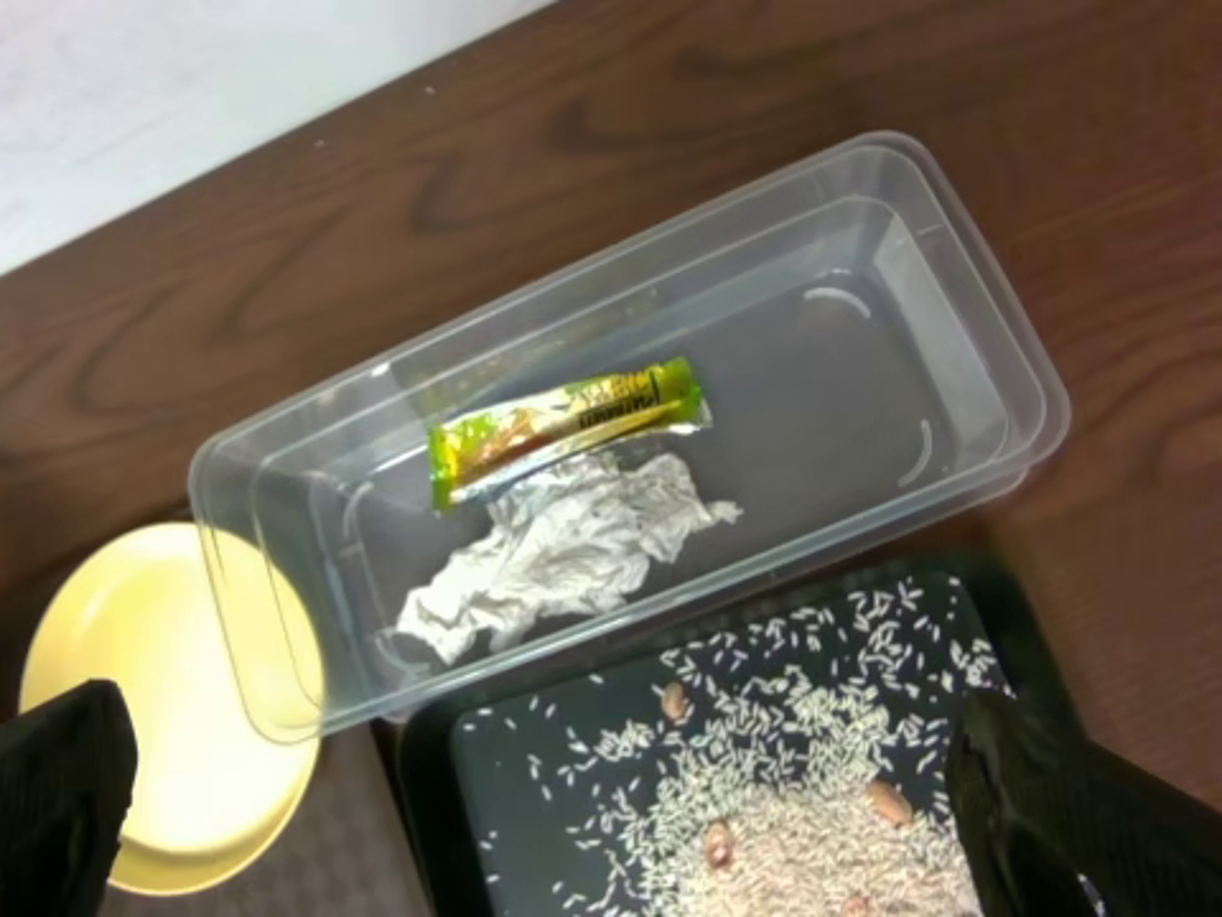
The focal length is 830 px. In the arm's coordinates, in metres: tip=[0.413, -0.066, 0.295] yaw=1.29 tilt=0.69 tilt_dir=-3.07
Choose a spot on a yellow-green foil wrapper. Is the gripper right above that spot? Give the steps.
Yellow-green foil wrapper: pixel (512, 436)
Where the gripper would land: (714, 665)
Gap right in the image ≈ -0.087 m
Gap up in the image ≈ 0.105 m
Image right, in the arm's axes = (cos(yaw), sin(yaw)) = (cos(1.29), sin(1.29)) = (0.277, 0.961)
Image up, in the arm's axes = (-sin(yaw), cos(yaw)) = (-0.961, 0.277)
Move = gap right × image right + gap up × image up = -0.087 × (0.277, 0.961) + 0.105 × (-0.961, 0.277) = (-0.125, -0.055) m
Target = tip + move = (0.413, -0.066) + (-0.125, -0.055) = (0.288, -0.121) m
Distance to move = √((-0.125)² + (-0.055)²) = 0.137 m
Lined up (within 0.02 m)? 0.137 ≥ 0.02, so no
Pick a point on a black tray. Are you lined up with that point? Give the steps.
Black tray: pixel (444, 747)
Where the gripper would land: (714, 665)
Gap right in the image ≈ -0.131 m
Gap up in the image ≈ -0.042 m
Image right, in the arm's axes = (cos(yaw), sin(yaw)) = (cos(1.29), sin(1.29)) = (0.277, 0.961)
Image up, in the arm's axes = (-sin(yaw), cos(yaw)) = (-0.961, 0.277)
Move = gap right × image right + gap up × image up = -0.131 × (0.277, 0.961) + (-0.042) × (-0.961, 0.277) = (0.004, -0.138) m
Target = tip + move = (0.413, -0.066) + (0.004, -0.138) = (0.417, -0.204) m
Distance to move = √(0.004² + (-0.138)²) = 0.138 m
Lined up (within 0.02 m)? 0.138 ≥ 0.02, so no
